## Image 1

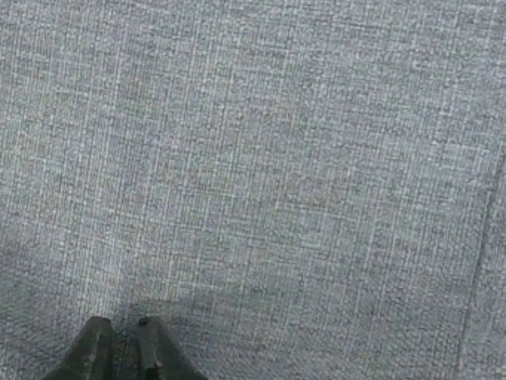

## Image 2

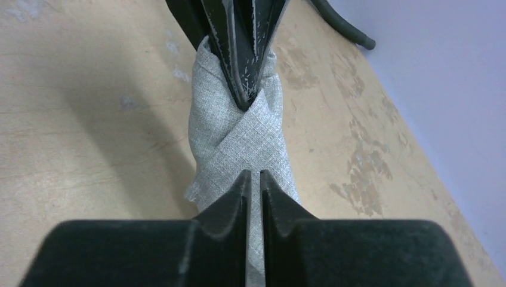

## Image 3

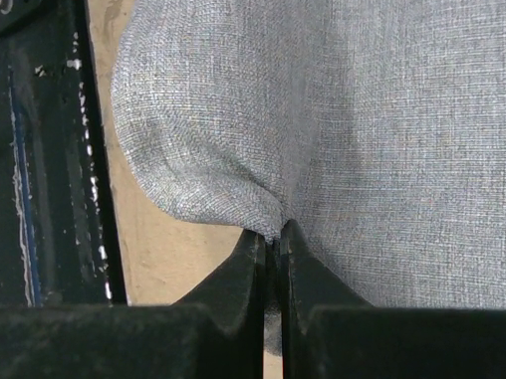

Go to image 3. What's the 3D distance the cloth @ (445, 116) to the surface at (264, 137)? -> The vector from the cloth @ (445, 116) to the surface at (264, 137) has a length of 6.2 cm.
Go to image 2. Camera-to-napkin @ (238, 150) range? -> The photo places the napkin @ (238, 150) at a depth of 16.9 cm.
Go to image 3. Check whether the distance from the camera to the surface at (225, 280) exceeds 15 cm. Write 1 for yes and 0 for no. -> 0
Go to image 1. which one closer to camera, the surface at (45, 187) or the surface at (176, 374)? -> Between the surface at (45, 187) and the surface at (176, 374), the lens is nearest to the surface at (176, 374).
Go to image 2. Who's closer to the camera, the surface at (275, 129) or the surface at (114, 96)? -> Between the surface at (275, 129) and the surface at (114, 96), the one that comes first in depth is the surface at (275, 129).
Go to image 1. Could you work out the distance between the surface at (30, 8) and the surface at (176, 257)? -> The straight-line distance between the surface at (30, 8) and the surface at (176, 257) is 6.7 cm.
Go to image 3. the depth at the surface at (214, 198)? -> The range from the camera to the surface at (214, 198) is 13.1 cm.
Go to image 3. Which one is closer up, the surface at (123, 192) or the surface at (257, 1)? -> Comparing how far the surface at (123, 192) and the surface at (257, 1) are from the camera, the nearer is the surface at (257, 1).
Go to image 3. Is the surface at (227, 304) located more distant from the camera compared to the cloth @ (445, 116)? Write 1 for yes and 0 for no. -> 0
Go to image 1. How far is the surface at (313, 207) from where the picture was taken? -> The surface at (313, 207) lies at roughly 14.8 cm from the camera.
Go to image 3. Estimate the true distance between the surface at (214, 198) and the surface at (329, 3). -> The estimated distance from the surface at (329, 3) to the surface at (214, 198) is 8.9 cm.
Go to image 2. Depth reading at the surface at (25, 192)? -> From where the picture was taken, the surface at (25, 192) is about 17.4 cm away.
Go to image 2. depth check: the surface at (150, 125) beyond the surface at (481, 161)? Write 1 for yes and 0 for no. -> 0
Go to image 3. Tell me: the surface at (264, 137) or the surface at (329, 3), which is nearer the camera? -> The surface at (264, 137) and the surface at (329, 3) differ in depth, and the closer of them is the surface at (264, 137).
